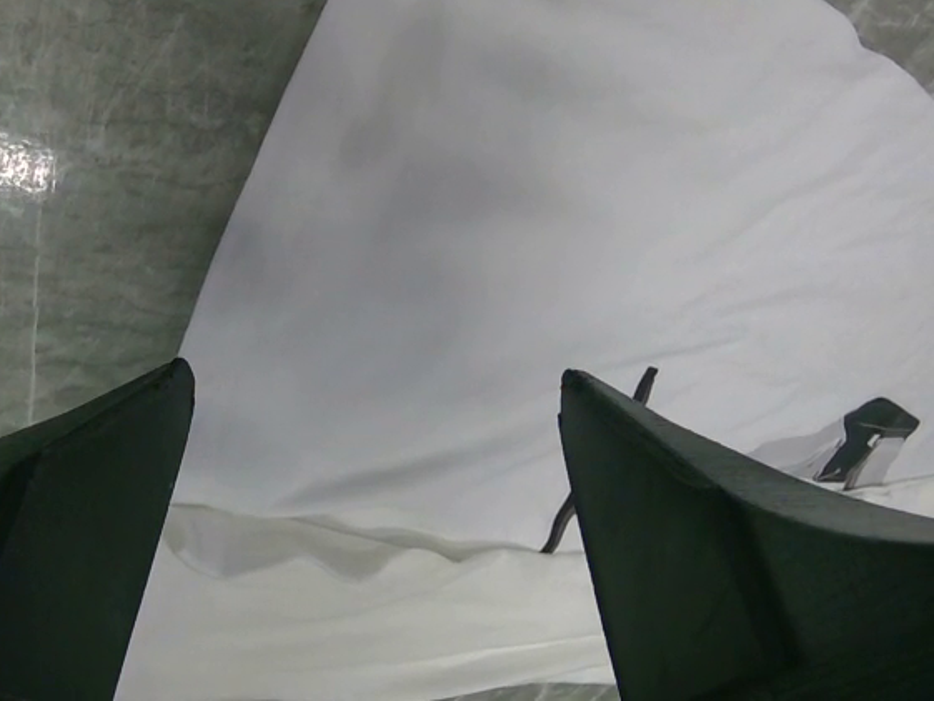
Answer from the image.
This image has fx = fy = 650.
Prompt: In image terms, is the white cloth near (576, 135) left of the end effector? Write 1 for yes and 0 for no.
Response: 0

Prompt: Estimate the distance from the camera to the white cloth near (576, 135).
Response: 22.7 cm

